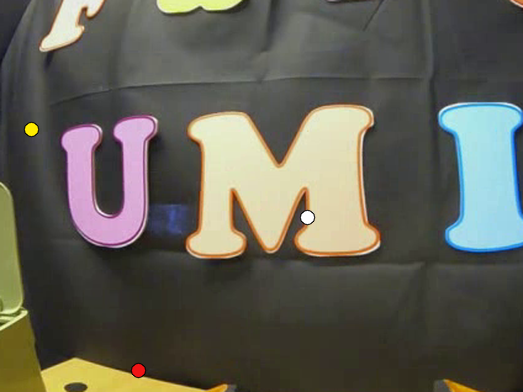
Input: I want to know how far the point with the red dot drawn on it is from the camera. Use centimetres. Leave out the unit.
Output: 79.9
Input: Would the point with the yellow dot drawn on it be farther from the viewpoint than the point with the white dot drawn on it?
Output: yep
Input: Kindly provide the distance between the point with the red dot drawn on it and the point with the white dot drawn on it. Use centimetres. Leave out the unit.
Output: 56.2
